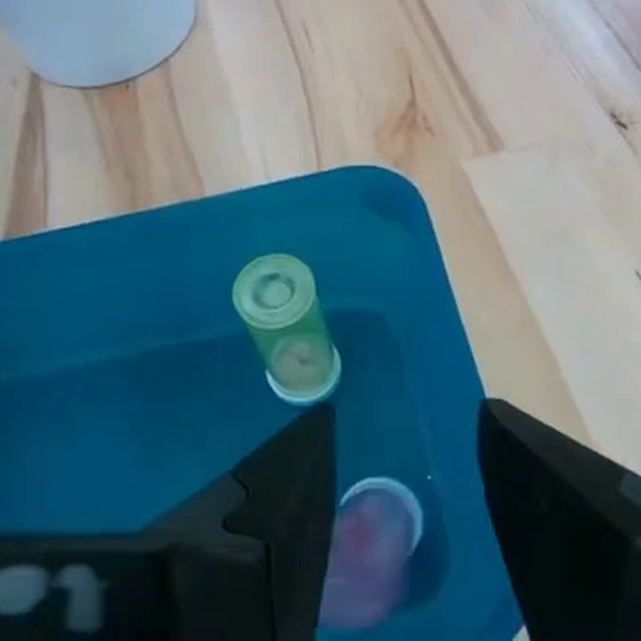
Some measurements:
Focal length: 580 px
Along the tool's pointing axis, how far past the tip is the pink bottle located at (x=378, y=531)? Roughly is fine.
About 5 centimeters.
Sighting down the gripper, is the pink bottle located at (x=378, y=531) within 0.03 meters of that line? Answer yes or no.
No.
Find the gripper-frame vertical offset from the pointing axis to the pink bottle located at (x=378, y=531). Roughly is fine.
7 centimeters down.
